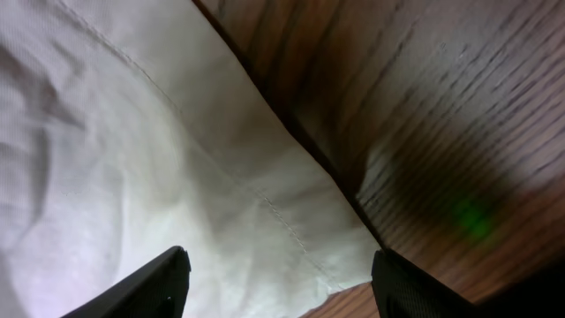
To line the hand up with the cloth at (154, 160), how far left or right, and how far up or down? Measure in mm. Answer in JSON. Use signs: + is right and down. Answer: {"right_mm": -50, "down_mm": -23}
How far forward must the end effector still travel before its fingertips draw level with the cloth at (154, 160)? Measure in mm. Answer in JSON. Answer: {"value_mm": 31}
